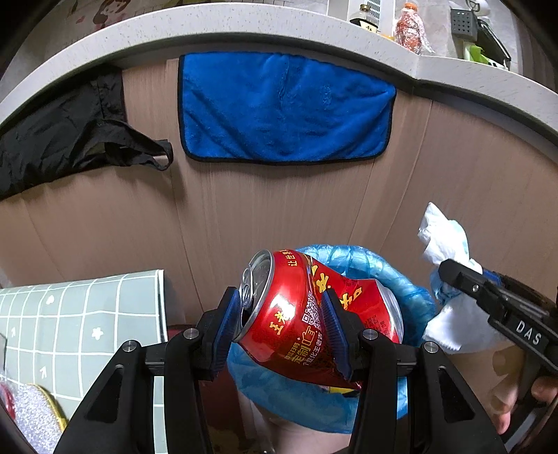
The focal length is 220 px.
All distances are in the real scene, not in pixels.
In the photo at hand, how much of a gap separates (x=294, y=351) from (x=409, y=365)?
54 millimetres

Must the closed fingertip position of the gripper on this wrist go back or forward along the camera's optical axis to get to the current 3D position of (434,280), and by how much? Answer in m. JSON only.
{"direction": "forward", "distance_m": 0.020}

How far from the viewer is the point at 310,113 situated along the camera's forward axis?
281 millimetres

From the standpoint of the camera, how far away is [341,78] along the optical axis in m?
0.252

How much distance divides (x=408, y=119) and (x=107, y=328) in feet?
1.787

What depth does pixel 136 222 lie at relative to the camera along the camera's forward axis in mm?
335

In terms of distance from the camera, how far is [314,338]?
0.095m

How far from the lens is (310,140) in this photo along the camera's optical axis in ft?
1.012

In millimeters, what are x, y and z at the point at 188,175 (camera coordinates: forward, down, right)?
(311, -96, -145)

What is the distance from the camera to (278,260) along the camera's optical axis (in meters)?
0.114

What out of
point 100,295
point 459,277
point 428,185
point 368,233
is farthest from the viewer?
point 368,233

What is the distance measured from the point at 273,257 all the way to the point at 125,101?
0.321 m

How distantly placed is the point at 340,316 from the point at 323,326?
16 mm

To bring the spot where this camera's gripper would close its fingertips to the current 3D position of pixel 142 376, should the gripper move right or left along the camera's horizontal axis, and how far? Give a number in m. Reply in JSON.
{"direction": "left", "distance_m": 0.050}

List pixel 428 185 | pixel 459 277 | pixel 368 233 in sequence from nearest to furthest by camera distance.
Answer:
pixel 459 277 → pixel 428 185 → pixel 368 233

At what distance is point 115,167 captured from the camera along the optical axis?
0.873 feet

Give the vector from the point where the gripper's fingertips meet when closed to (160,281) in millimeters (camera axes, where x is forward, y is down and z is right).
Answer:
(93, 20, -141)

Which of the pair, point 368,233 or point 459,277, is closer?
point 459,277

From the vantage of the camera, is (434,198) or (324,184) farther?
(324,184)

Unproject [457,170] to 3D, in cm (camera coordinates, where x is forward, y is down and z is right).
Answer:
(23.2, -10.0, 27.2)

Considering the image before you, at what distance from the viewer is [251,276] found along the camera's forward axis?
126 millimetres

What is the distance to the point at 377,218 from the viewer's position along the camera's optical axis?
444 mm

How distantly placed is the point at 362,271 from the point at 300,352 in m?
0.221

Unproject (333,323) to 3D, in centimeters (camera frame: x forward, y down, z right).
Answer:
(8.8, 3.9, 2.4)

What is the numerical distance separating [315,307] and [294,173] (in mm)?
284

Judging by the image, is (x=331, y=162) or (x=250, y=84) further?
(x=331, y=162)

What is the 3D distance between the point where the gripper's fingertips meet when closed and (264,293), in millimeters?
32
